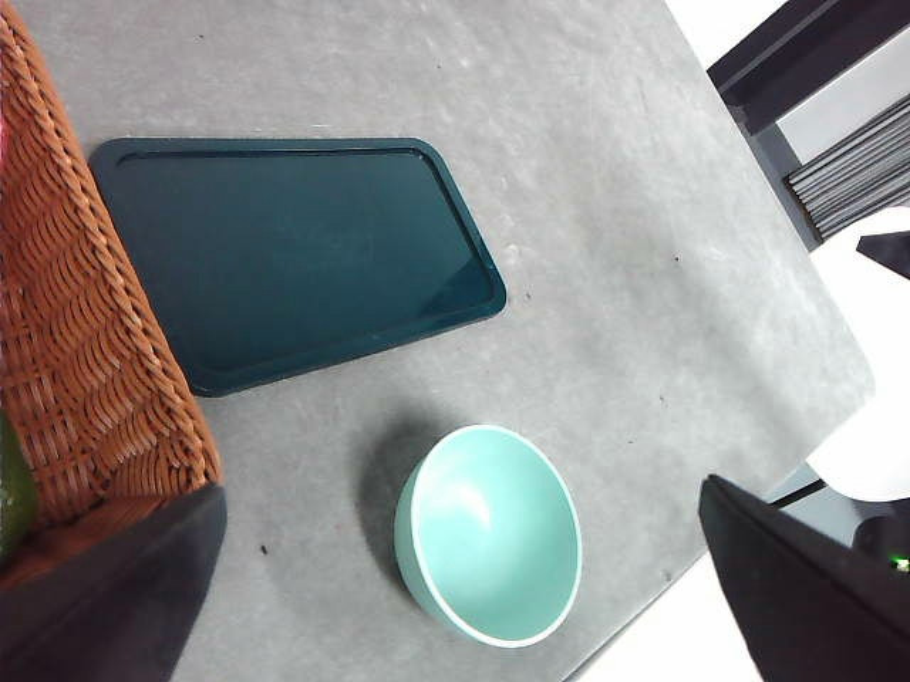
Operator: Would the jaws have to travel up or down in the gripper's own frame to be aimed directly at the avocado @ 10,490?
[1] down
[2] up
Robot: 1
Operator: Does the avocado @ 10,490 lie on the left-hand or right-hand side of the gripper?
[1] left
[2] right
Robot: 1
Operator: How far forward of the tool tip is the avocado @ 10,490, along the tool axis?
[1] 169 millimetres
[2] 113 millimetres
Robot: 2
